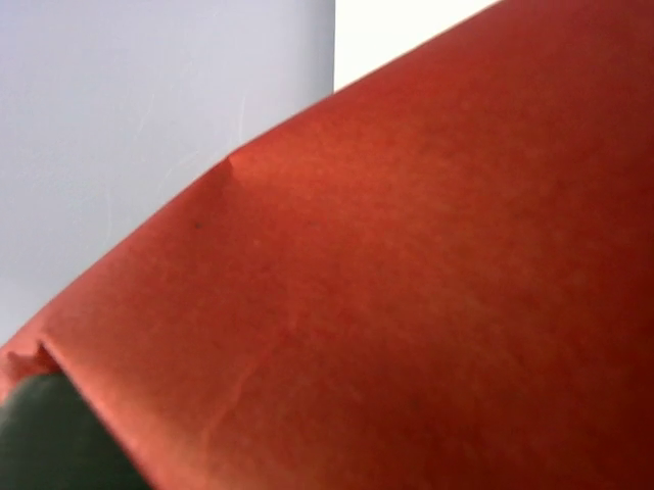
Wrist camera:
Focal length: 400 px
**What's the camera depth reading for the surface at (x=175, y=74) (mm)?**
479 millimetres

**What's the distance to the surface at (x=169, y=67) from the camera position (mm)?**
475 millimetres

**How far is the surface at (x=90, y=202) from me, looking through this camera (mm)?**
462 millimetres

